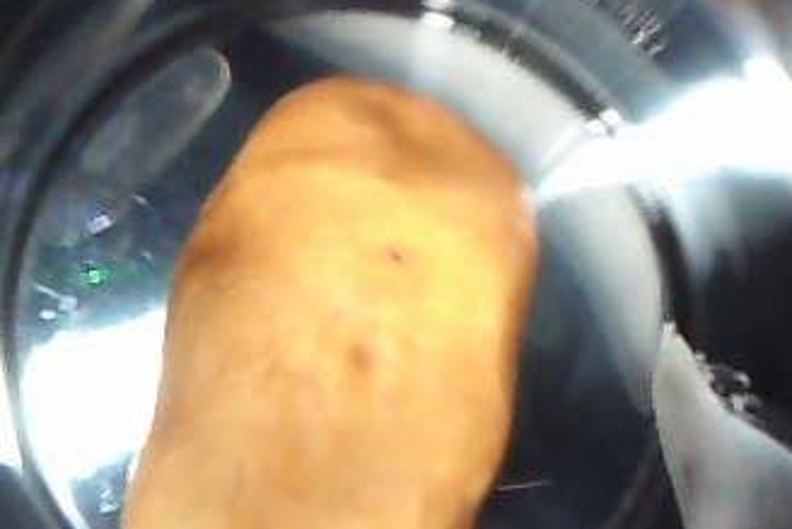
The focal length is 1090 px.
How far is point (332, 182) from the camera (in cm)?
15.8
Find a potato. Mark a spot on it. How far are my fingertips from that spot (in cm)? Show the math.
Where the fingertips would meet: at (289, 385), depth ≈ 13.4 cm
Potato: at (353, 281), depth ≈ 15.4 cm
Ahead = object depth - fingertip depth = 15.4 - 13.4 = 2.0 cm
Right of the fingertips ≈ 0.9 cm
Down from the fingertips ≈ -1.1 cm
Distance = √(ahead² + right² + down²) = √(2.0² + 0.9² + (-1.1)²) = 2.5 cm
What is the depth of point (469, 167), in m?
0.162
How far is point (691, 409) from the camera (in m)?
0.124
